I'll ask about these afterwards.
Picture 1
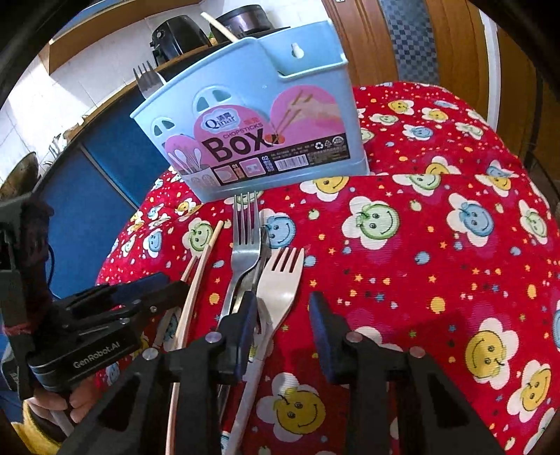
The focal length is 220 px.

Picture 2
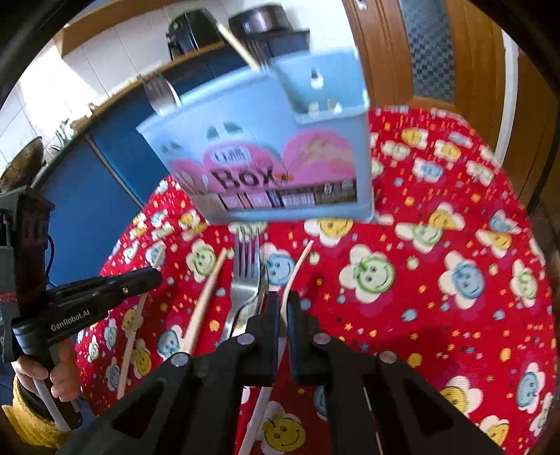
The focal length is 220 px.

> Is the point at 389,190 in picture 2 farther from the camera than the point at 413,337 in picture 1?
Yes
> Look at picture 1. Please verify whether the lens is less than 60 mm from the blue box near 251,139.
No
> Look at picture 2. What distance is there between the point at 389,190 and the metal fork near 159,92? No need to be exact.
~258 mm
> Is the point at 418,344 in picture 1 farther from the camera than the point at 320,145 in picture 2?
No
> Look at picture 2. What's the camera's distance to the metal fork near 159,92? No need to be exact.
~152 mm
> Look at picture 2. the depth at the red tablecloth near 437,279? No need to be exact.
~118 mm
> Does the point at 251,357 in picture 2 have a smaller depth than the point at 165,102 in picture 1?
Yes
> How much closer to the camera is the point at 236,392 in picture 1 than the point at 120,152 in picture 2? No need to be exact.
333 mm
